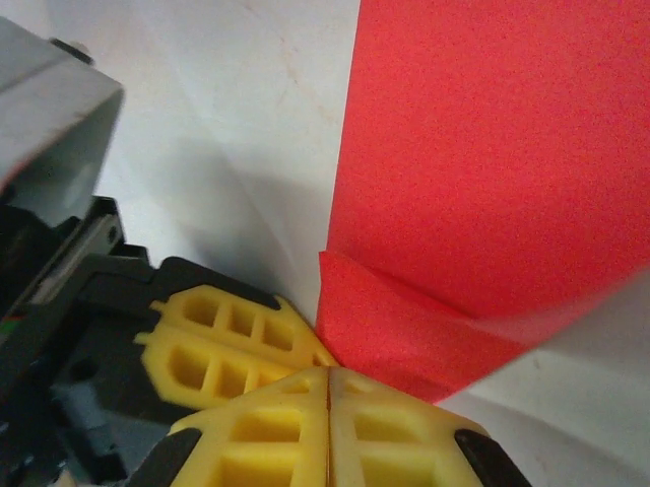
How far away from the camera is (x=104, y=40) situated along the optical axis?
0.185m

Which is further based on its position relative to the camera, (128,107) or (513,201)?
(128,107)

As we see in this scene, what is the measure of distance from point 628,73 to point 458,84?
2.8 centimetres

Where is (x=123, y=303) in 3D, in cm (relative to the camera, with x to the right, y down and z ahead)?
(-5.3, 1.6, 10.5)

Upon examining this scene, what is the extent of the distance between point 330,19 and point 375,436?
0.309ft

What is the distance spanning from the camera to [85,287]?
0.346ft

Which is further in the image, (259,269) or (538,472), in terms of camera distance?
(259,269)

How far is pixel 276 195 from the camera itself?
129mm

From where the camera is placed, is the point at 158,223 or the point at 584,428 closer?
the point at 584,428

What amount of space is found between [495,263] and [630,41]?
44 mm

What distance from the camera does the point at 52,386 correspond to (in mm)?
92

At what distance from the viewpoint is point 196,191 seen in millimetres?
163

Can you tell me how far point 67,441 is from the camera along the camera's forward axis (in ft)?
0.334

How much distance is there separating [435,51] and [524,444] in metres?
0.090

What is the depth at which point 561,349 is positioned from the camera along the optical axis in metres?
0.080

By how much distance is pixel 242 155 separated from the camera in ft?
0.446

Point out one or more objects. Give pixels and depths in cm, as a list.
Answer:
- paper (477,152): 8.1 cm

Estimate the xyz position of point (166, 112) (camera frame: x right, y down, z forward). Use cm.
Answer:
(-6.4, -5.4, 16.3)
